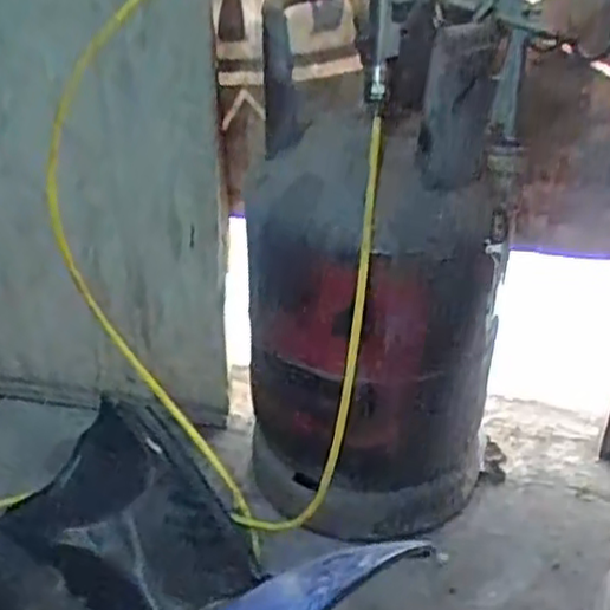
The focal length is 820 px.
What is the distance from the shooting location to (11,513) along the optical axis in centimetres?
92.6

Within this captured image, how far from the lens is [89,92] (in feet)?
3.269

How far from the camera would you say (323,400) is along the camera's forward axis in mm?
875

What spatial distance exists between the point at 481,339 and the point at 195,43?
1.590ft

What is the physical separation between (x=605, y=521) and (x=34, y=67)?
0.885m

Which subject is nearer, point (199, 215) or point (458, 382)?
point (458, 382)

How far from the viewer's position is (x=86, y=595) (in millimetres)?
880

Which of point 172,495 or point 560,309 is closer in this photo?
point 172,495

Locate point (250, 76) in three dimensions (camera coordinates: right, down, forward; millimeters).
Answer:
(-69, -287, 1034)

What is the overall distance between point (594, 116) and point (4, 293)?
2.730 ft

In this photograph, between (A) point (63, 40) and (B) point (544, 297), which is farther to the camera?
(B) point (544, 297)

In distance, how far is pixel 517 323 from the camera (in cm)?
113.5

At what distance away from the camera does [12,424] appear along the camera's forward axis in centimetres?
118.3

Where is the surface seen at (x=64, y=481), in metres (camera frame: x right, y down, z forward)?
(-0.274, 0.202, 0.953)

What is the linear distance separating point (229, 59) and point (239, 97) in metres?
0.050

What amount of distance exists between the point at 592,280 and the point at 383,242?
1.555ft

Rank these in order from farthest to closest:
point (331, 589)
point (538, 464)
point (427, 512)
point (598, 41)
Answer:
point (538, 464) > point (427, 512) > point (598, 41) > point (331, 589)

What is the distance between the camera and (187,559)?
89.8cm

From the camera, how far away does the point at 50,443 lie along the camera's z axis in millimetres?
1132

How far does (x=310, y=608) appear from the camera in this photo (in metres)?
0.579

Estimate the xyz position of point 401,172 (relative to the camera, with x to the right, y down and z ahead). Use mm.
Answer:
(91, -125, 771)

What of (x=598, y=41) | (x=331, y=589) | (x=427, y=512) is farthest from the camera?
(x=427, y=512)

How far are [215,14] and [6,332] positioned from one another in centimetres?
55.2
